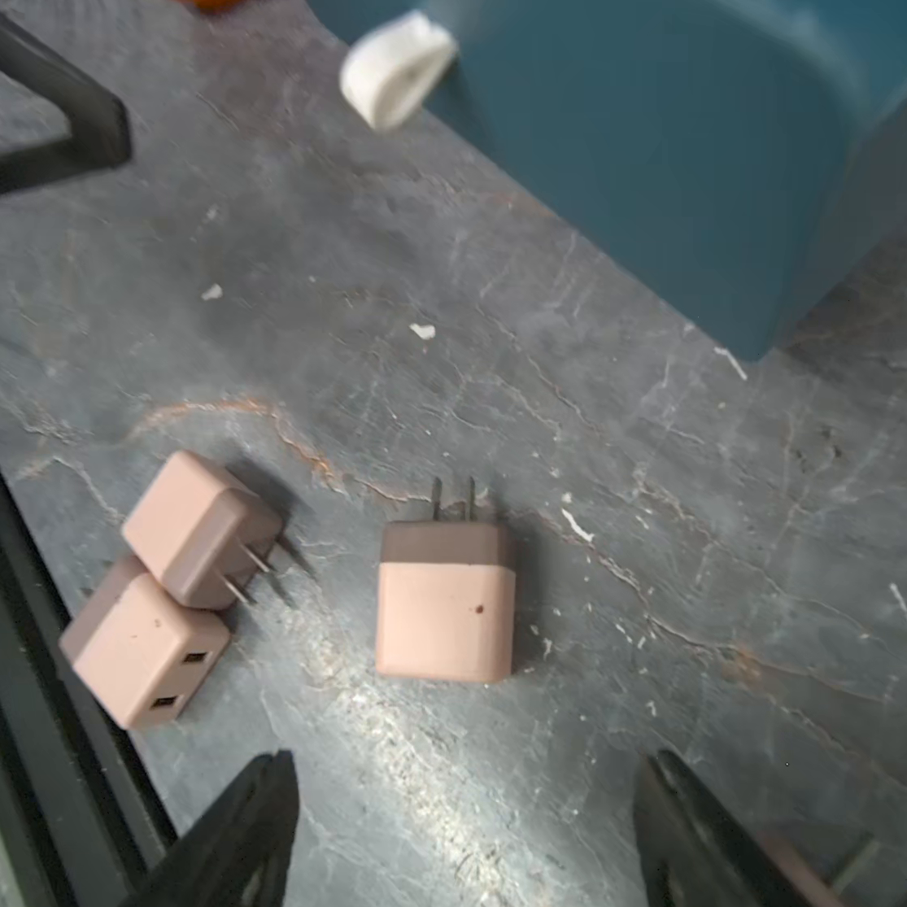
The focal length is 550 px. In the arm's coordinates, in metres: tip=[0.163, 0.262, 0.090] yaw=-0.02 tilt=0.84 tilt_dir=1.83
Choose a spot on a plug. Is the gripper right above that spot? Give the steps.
Plug: pixel (442, 599)
Going straight down, the gripper lands at: (546, 730)
Gap right in the picture ≈ -0.026 m
Gap up in the picture ≈ 0.035 m
Picture right, in the arm's axes = (cos(yaw), sin(yaw)) = (cos(-0.02), sin(-0.02)) = (1.000, -0.020)
Picture up, in the arm's axes = (-sin(yaw), cos(yaw)) = (0.020, 1.000)
Move = gap right × picture right + gap up × picture up = -0.026 × (1.000, -0.020) + 0.035 × (0.020, 1.000) = (-0.025, 0.036) m
New position = tip + move = (0.163, 0.262) + (-0.025, 0.036) = (0.138, 0.298) m
Length of the move = √((-0.025)² + 0.036²) = 0.044 m
Lined up (within 0.02 m)? 0.044 ≥ 0.02, so no
